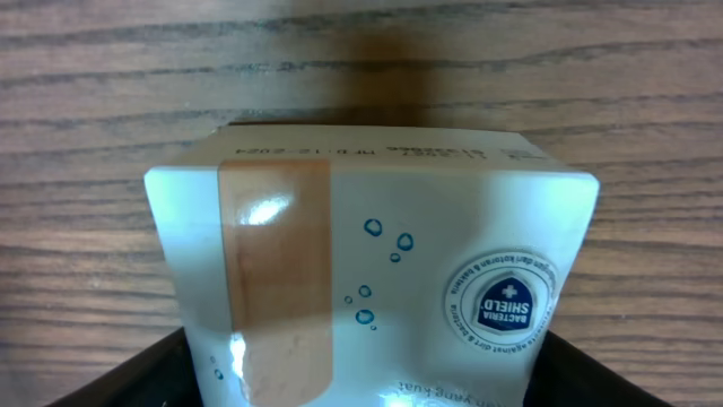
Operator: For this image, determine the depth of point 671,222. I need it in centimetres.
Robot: Approximately 10.7 cm
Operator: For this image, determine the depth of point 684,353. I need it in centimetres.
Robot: Approximately 12.8 cm
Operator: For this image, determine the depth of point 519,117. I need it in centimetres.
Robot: Approximately 9.4 cm
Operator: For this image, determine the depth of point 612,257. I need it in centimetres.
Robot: Approximately 11.1 cm
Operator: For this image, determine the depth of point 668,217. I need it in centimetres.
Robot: Approximately 10.7 cm
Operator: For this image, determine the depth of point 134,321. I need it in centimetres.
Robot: Approximately 11.5 cm
